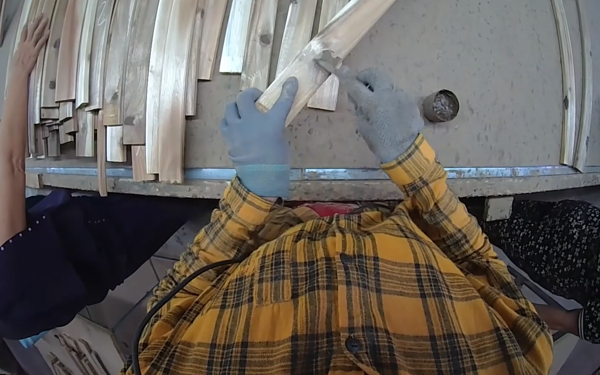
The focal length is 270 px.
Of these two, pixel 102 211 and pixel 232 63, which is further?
pixel 102 211

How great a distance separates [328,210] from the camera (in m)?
0.43

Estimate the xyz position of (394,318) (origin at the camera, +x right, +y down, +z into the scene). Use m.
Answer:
(0.073, 0.103, 0.179)

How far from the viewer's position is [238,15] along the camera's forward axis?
42.0 cm

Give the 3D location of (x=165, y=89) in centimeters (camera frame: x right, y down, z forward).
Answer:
(-25.0, -17.7, 42.4)

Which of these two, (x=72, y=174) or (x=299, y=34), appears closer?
(x=299, y=34)

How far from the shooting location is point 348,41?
0.32 meters

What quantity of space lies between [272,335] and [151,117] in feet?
1.45

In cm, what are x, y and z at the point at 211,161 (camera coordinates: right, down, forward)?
(-17.3, -5.0, 49.7)

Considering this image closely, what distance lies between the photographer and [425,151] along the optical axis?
298mm

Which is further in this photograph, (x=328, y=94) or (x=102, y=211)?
(x=102, y=211)

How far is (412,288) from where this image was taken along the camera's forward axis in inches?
7.76

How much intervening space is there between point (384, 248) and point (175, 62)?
1.489 feet

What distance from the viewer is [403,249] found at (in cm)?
22.6

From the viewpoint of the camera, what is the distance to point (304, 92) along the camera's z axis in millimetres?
321

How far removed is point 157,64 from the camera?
1.355 feet

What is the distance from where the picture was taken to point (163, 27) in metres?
0.40

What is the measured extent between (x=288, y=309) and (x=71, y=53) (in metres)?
0.62

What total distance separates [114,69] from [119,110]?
87 mm

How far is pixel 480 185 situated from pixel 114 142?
75.7 centimetres

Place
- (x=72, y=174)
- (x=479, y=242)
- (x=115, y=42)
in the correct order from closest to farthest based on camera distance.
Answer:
(x=479, y=242)
(x=115, y=42)
(x=72, y=174)

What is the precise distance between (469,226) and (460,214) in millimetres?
24

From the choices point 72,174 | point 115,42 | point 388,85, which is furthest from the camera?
point 72,174
